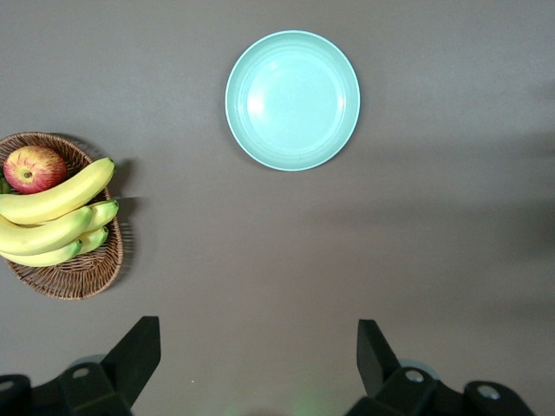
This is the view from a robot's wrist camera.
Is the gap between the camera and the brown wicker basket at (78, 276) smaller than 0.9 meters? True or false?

True.

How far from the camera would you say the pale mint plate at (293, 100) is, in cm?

I'd say 51.1 centimeters.

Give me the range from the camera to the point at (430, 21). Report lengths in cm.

Its depth is about 48.8 centimeters.

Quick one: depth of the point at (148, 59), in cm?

Roughly 50.1 centimeters.

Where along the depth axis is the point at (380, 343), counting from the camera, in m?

About 0.126 meters.

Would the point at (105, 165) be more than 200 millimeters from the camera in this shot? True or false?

True.

